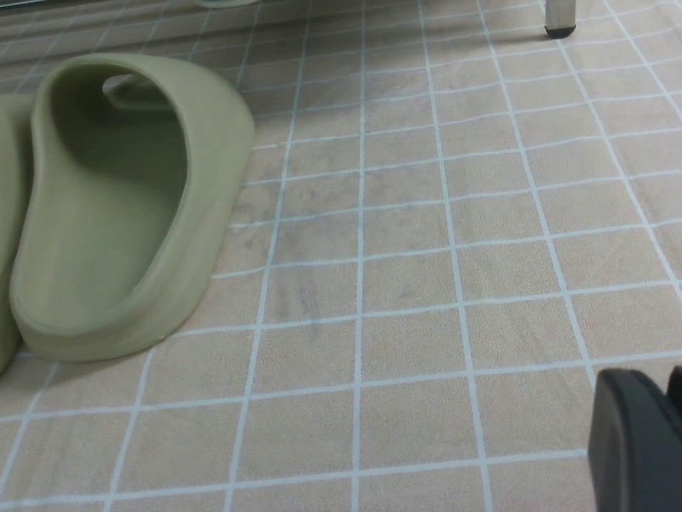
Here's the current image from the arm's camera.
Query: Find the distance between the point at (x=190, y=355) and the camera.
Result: Somewhere near 12.1 in.
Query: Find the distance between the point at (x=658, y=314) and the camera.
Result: Somewhere near 10.7 in.
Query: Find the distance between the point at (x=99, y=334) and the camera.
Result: Somewhere near 11.8 in.
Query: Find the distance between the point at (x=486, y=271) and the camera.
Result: Somewhere near 12.3 in.
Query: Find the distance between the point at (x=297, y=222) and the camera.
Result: Somewhere near 14.4 in.
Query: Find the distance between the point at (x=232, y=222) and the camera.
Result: Somewhere near 14.7 in.
